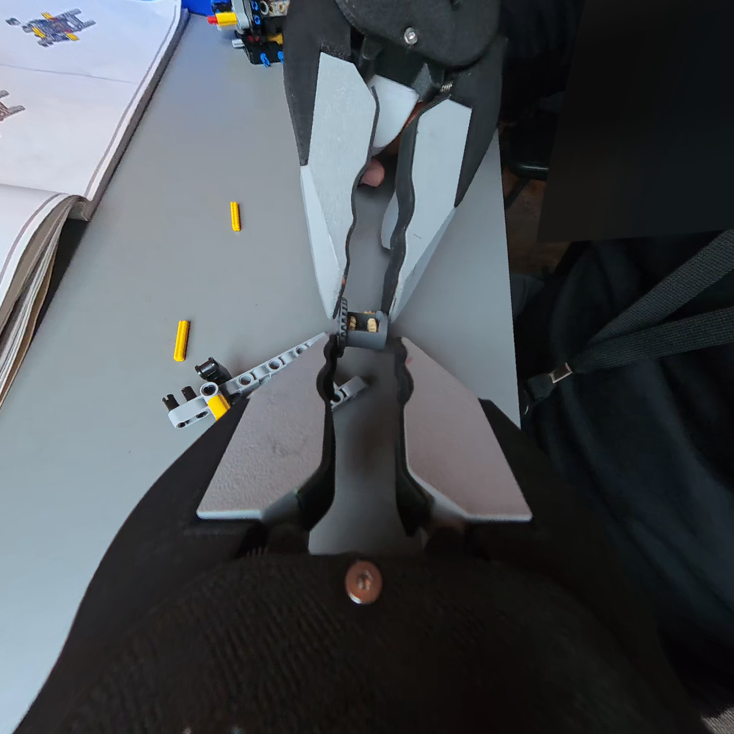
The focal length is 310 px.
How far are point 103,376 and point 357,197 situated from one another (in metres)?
0.196

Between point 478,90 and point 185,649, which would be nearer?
point 185,649

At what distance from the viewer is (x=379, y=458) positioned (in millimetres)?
157

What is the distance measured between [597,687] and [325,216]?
0.482ft

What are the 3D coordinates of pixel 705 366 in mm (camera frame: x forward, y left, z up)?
(157, -173, 0)

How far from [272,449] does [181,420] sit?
0.271 ft

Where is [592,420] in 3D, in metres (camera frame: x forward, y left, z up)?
(0.202, -0.148, -0.035)

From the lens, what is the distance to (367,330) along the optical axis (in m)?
0.147

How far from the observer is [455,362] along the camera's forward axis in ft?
0.605

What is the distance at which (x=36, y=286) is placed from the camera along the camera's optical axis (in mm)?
160

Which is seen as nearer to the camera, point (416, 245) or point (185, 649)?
point (185, 649)

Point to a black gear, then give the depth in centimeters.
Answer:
[340, 319], 14.1 centimeters

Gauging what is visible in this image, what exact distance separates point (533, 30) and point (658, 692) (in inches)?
14.31

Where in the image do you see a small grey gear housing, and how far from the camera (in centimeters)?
[367, 338], 14.3 centimeters

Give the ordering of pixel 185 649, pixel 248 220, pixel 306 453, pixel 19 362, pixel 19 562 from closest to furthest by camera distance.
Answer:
pixel 185 649
pixel 306 453
pixel 19 562
pixel 19 362
pixel 248 220

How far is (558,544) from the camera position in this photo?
5.9cm

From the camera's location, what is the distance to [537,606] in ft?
0.155

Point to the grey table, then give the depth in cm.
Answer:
(198, 278), 18.5 cm

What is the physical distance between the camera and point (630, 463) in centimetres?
18.4

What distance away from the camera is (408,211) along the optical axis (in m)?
0.144
